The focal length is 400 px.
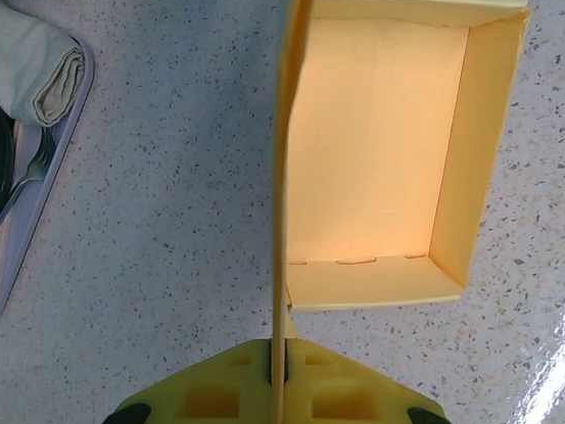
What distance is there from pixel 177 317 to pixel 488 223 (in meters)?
0.242

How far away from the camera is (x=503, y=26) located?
0.609 feet

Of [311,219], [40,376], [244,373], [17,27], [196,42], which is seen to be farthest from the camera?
[40,376]

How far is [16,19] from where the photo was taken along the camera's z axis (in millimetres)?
348

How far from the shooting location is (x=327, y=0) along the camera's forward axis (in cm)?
17.0

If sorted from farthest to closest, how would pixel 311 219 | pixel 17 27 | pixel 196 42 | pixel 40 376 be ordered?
1. pixel 40 376
2. pixel 17 27
3. pixel 196 42
4. pixel 311 219

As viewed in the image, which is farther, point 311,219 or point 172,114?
point 172,114

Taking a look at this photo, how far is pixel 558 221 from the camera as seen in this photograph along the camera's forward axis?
239mm

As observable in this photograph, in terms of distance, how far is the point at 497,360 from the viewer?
9.73 inches

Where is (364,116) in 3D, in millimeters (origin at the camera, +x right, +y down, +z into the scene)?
(44, -52, 218)

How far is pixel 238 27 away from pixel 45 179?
0.724 ft

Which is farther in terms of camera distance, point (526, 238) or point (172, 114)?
point (172, 114)

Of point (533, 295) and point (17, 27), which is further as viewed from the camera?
point (17, 27)

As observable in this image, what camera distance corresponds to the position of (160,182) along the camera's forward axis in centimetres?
33.3

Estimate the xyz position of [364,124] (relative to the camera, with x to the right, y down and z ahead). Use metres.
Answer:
(0.045, -0.048, 0.219)

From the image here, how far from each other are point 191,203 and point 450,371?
223 mm

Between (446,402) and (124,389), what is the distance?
0.261 m

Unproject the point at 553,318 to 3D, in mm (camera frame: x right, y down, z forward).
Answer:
(162, 63, 238)

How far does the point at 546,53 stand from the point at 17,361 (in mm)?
508

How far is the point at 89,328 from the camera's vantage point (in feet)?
1.163

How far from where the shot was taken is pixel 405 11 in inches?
7.22

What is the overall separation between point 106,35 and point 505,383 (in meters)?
0.415

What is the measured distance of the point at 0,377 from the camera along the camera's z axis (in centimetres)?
39.1
